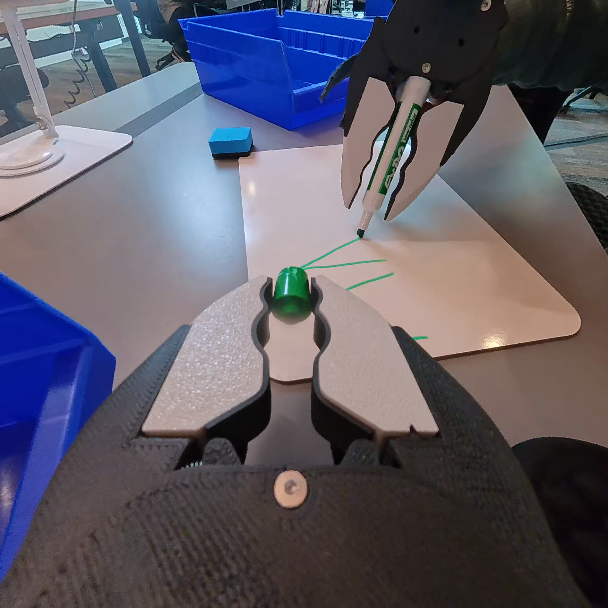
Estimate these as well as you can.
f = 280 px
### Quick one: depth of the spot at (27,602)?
~1.6 inches

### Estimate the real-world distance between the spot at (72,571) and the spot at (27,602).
~0.3 inches

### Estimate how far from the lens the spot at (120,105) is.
~19.0 inches

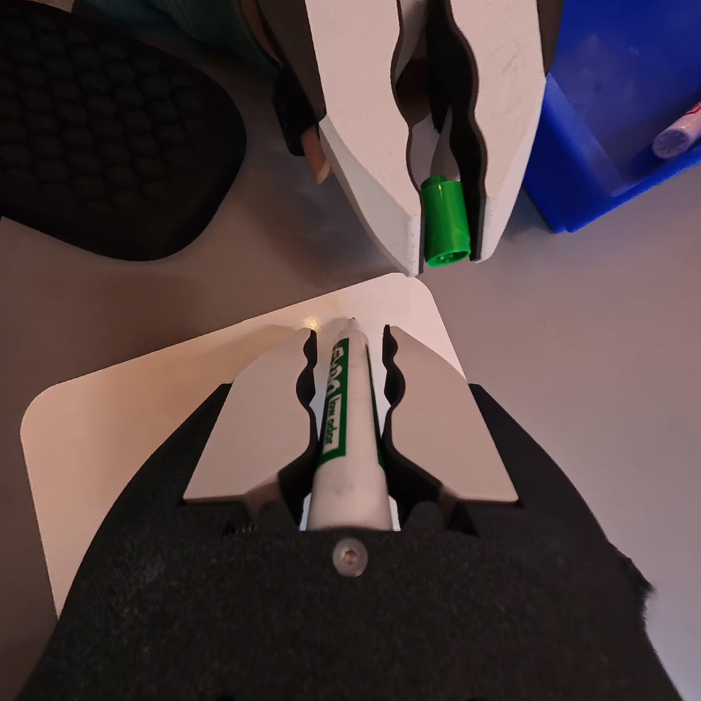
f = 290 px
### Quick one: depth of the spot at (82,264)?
~6.6 inches

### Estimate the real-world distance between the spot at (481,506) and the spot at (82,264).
~8.9 inches

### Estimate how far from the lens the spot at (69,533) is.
~5.7 inches

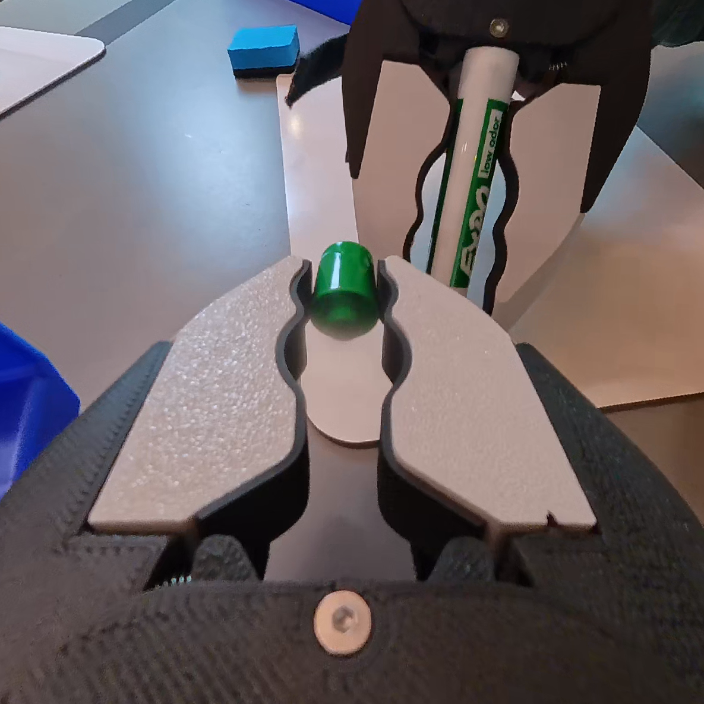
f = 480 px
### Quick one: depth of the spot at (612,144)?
~5.9 inches

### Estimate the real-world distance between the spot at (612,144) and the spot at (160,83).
~13.6 inches

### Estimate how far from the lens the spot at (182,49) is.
~15.3 inches

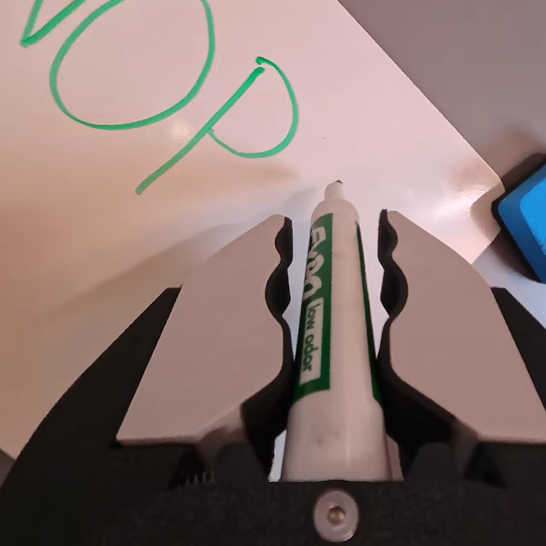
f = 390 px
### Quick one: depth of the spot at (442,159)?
~6.5 inches

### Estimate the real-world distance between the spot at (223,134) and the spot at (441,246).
~4.2 inches

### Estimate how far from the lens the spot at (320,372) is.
~2.9 inches

